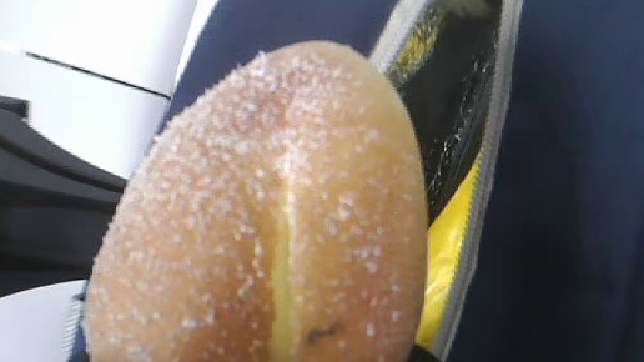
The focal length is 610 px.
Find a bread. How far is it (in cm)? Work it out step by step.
Position in the image: (265, 321)
Edge pixels: (86, 311), (419, 311)
Apparent span = 419 - 86 = 333 px
Real span ≈ 5.9 cm
Depth = focal length × real span / apparent span = 610 × 5.9 / 333 = 10.8 cm
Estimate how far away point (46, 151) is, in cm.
22.7
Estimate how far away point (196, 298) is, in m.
0.101
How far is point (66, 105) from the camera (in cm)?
72.3
